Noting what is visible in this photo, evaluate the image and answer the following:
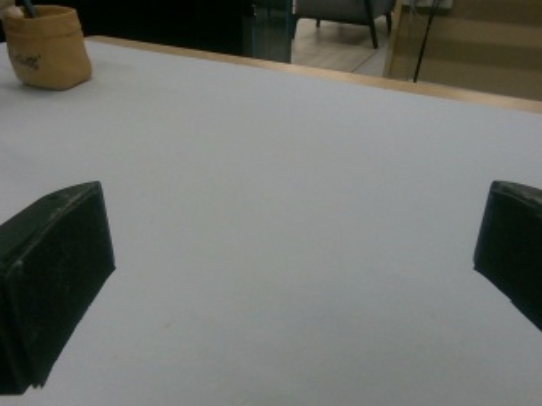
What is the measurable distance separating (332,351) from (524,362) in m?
0.081

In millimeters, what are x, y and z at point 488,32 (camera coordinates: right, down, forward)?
(770, -602, 1299)

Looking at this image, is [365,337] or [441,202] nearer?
[365,337]

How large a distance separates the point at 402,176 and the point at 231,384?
195 millimetres

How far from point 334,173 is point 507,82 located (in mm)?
1422

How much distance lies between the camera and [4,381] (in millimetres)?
60

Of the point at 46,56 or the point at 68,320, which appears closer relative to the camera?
the point at 68,320

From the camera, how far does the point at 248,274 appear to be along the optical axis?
0.199m

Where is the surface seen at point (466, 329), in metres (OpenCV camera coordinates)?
(0.091, 0.059, 0.171)

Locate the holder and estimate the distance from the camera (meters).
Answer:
(46, 46), 0.391 meters

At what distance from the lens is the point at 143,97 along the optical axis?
0.408 metres

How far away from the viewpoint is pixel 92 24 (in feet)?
4.271

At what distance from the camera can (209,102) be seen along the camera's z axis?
39.4 cm

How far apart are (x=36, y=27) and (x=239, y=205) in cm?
31.8

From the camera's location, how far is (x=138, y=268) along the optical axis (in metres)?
0.203

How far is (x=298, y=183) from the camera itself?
270mm

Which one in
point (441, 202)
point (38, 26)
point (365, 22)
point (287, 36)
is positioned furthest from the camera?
point (365, 22)

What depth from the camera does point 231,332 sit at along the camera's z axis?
171mm
